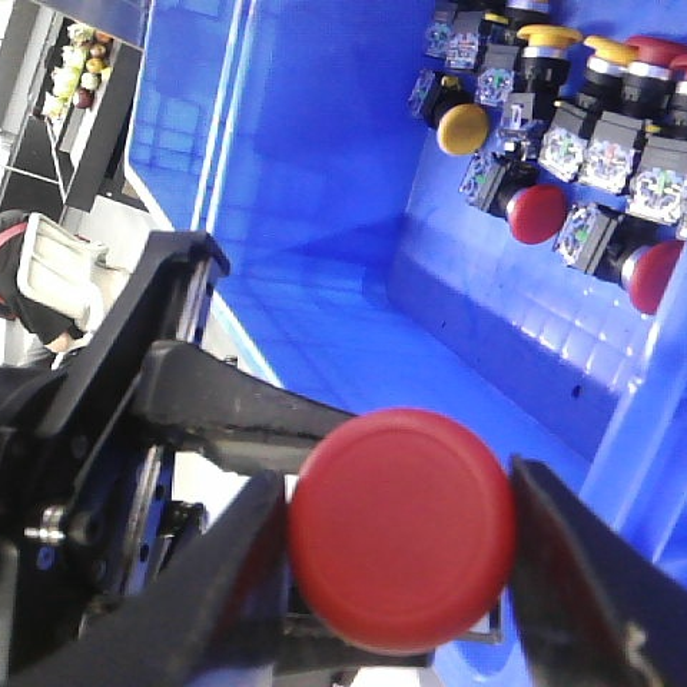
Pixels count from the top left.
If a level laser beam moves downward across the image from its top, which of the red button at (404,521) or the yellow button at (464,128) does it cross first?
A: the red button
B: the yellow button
B

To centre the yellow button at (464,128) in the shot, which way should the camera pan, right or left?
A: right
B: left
A

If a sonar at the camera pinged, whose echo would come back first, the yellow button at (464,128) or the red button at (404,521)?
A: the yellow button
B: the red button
B

